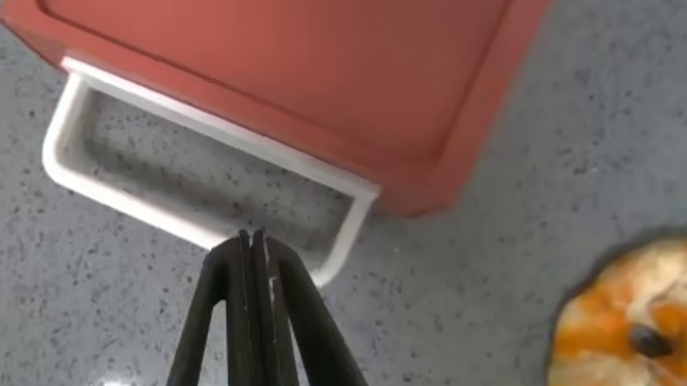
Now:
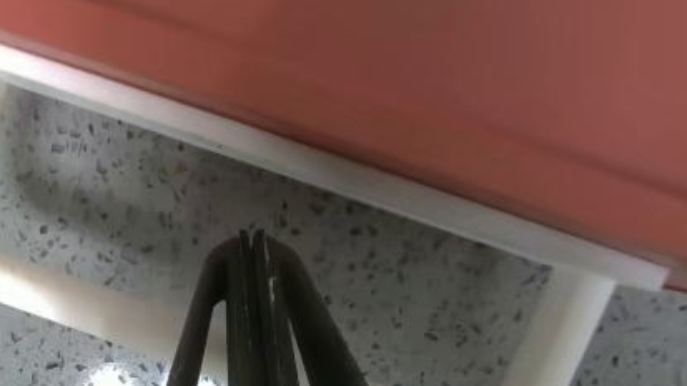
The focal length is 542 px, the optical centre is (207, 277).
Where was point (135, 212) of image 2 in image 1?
[146, 168]
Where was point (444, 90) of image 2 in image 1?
[262, 101]
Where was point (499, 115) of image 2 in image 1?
[282, 111]
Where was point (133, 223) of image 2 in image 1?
[144, 174]
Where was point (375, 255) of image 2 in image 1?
[275, 202]
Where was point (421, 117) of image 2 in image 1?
[253, 110]
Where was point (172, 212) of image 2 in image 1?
[166, 169]
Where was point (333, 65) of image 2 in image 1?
[222, 88]
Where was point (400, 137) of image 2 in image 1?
[245, 117]
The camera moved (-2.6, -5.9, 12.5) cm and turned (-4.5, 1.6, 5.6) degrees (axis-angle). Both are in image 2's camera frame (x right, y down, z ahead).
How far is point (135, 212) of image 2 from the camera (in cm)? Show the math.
Match in image 1: (146, 168)
Lens distortion: small
Corrected for the turn = (146, 168) rotated by (4.5, -1.6, -5.6) degrees = (117, 130)
Parallax in y = 130 − 212 = -82 px
Pixels from centre = 130 − 277 = -147 px
Depth = (focal length × move down − pixels from centre × move ahead) ÷ parallax = (542 × (-5.9) − (-147) × 12.5) ÷ (-82) = (-3197.8 − (-1837.5)) ÷ (-82) = -1360.3 ÷ (-82) = 16.6 cm
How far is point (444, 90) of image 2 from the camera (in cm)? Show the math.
Match in image 1: (262, 101)
Lens distortion: small
Corrected for the turn = (262, 101) rotated by (4.5, -1.6, -5.6) degrees = (228, 49)
Parallax in x = 228 − 444 = -216 px
Pixels from centre = 228 − 207 = 21 px
Depth = (focal length × move right − pixels from centre × move ahead) ÷ parallax = (542 × (-2.6) − 21 × 12.5) ÷ (-216) = (-1409.2 − 262.5) ÷ (-216) = -1671.7 ÷ (-216) = 7.7 cm
